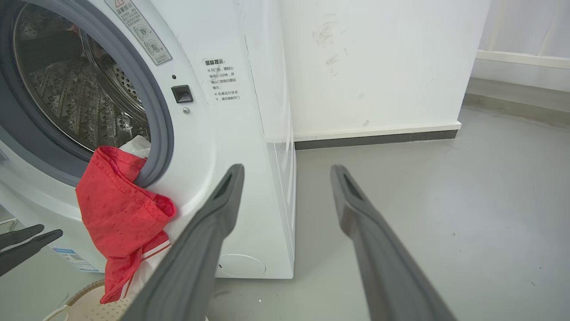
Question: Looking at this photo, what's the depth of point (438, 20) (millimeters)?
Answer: 679 mm

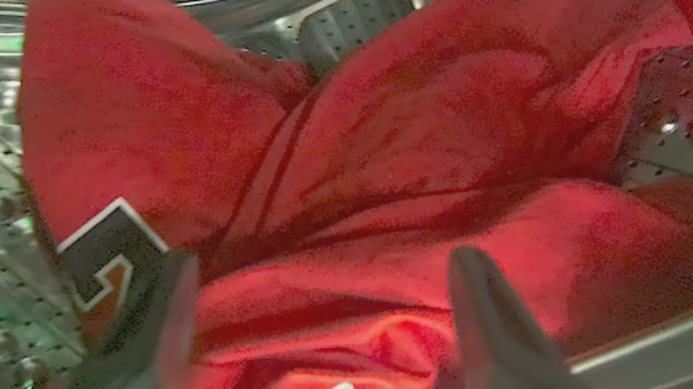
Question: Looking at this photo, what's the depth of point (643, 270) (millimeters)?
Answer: 194 mm

